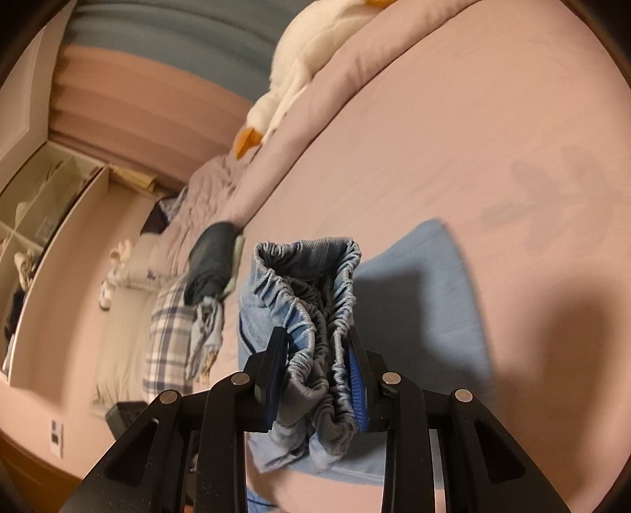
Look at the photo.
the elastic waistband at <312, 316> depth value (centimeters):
11.5
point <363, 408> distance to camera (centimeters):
6.9
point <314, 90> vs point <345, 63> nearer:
point <345, 63>
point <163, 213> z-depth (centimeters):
120.6
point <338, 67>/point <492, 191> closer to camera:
point <492, 191>
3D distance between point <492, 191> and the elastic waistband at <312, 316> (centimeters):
14.4
